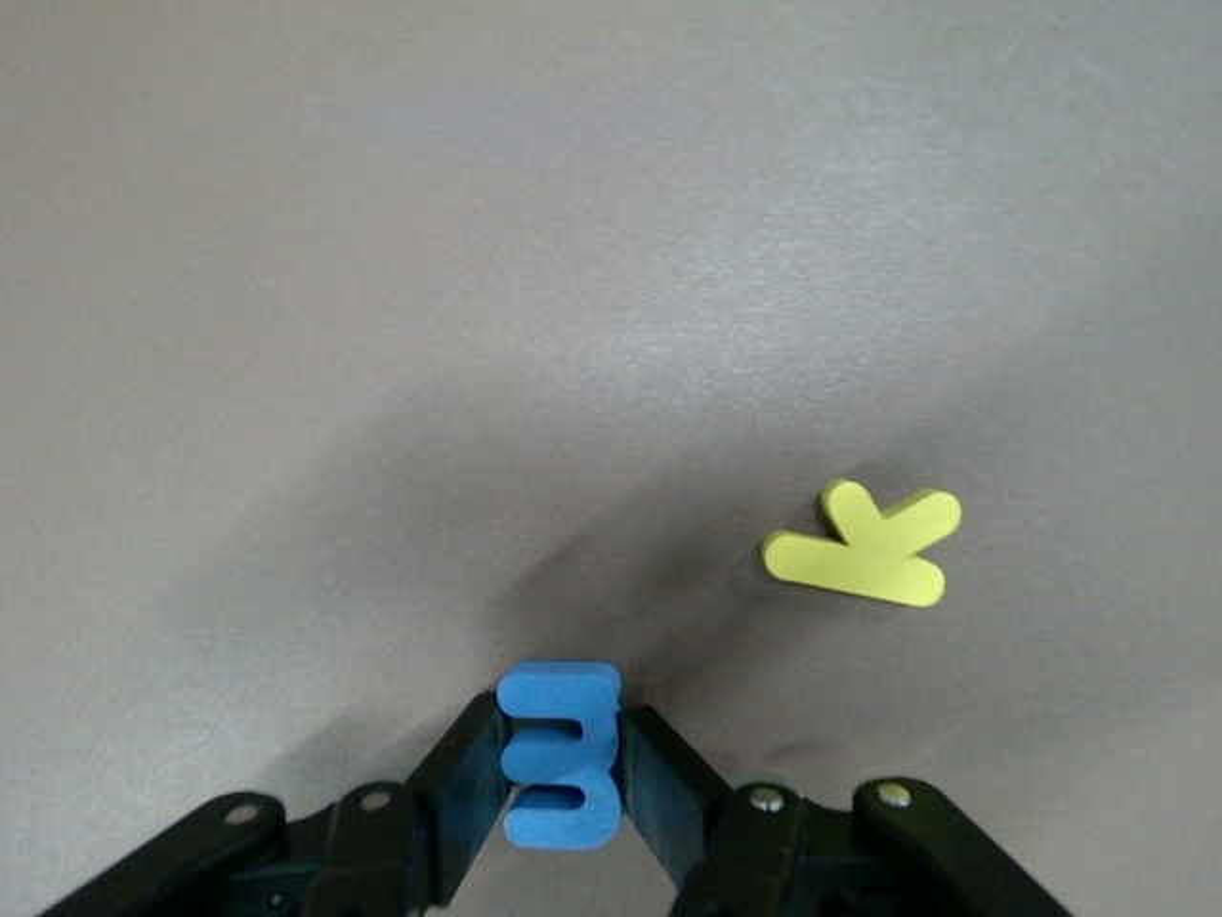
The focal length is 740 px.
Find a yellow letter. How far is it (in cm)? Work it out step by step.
Pixel: (865, 545)
Endpoints: (849, 595), (868, 493)
Size in the image = √((868 − 849)² + (595 − 493)²) = 104 px
True size ≈ 2.0 cm
Depth = focal length × true size / size in the image = 740 × 2.0 / 104 = 14.2 cm
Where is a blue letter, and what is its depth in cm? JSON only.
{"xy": [558, 759], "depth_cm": 14.0}
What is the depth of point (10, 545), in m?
0.161
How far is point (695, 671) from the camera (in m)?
0.149
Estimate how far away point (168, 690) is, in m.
0.159
